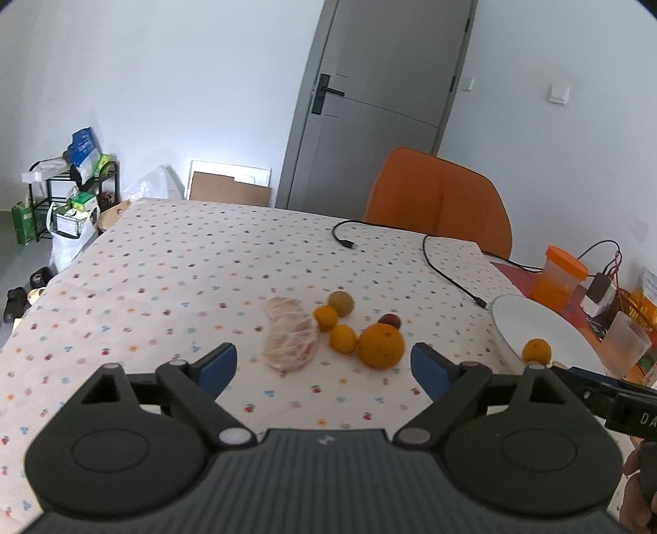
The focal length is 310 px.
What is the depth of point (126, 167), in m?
1.402
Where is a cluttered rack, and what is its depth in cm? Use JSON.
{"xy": [70, 193], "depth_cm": 121.8}
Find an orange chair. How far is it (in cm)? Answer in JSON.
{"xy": [439, 197], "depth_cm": 78.1}
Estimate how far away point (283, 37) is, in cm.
121.0
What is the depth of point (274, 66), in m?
1.291
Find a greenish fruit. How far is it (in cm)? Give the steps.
Position in the image: (342, 303)
Edge pixels: (331, 293), (351, 311)
Size in pixels = sqrt((351 - 331)^2 + (311 - 293)^2) = 27 px
Real size: about 2.7 cm
Distance from the camera = focal length * real size / size in pixels = 310 * 2.7 / 27 = 31.0 cm
